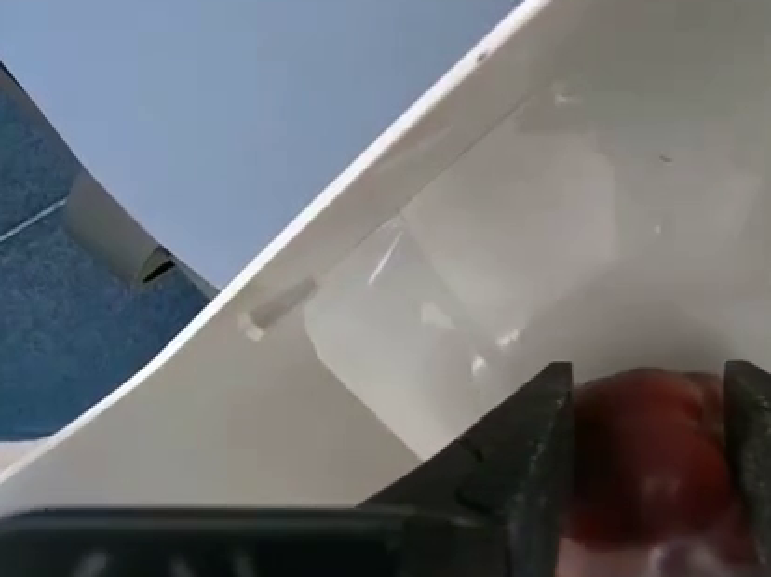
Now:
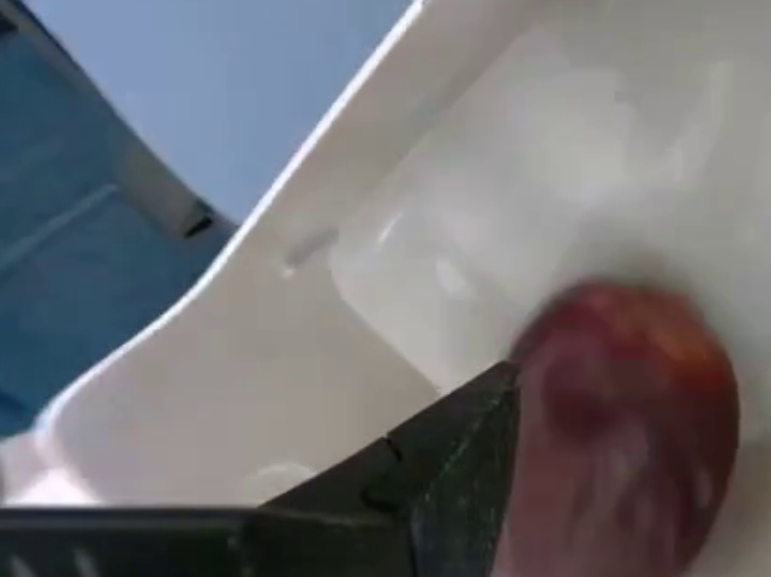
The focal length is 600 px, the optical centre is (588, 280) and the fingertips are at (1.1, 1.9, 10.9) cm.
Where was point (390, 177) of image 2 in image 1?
[381, 230]
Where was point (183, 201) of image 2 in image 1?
[143, 246]
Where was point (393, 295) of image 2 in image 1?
[374, 351]
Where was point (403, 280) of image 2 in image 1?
[385, 335]
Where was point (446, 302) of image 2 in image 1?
[433, 361]
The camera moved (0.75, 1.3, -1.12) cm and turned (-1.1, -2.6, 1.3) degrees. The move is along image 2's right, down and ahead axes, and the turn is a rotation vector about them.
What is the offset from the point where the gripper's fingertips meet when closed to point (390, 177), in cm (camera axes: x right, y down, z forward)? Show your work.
Match in image 1: (381, 230)
Lens distortion: small
Without the rotation = (381, 230) rotated by (1.1, 2.6, -1.3) degrees = (410, 224)
Shift in y = 224 − 177 = 47 px
Pixels from centre = 224 − 280 = -56 px
Depth = (focal length × move down − pixels from centre × move ahead) ÷ shift = (600 × 1.3 − (-56) × (-1.12)) ÷ 47 = (780 − 62.72) ÷ 47 = 717.28 ÷ 47 = 15.3 cm
Right of the camera = (x − centre x) × depth ÷ focal length = (390 − 588) × 15.3 ÷ 600 = -5.0 cm
Down from the camera = (y − centre y) × depth ÷ focal length = (177 − 280) × 15.3 ÷ 600 = -2.6 cm
From the fingertips = (right, down, depth) − fingertips = (-5.0, -2.6, 15.3) − (1.1, 1.9, 10.9) = (-6.1, -4.5, 4.4) cm
Between the fingers? no
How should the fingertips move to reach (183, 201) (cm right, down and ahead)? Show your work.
Match in image 1: (143, 246)
Lens distortion: small
Without the rotation = (143, 246) rotated by (1.1, 2.6, -1.3) degrees = (183, 245)
Shift in y = 245 − 201 = 44 px
Pixels from centre = 245 − 280 = -35 px
Depth = (focal length × move down − pixels from centre × move ahead) ÷ shift = (600 × 1.3 − (-35) × (-1.12)) ÷ 44 = (780 − 39.2) ÷ 44 = 740.8 ÷ 44 = 16.8 cm
Right of the camera ≈ -11.5 cm
Down from the camera ≈ -2.2 cm
From the fingertips = (right, down, depth) − fingertips = (-11.5, -2.2, 16.8) − (1.1, 1.9, 10.9) = (-12.6, -4.1, 5.9) cm
Between the fingers? no
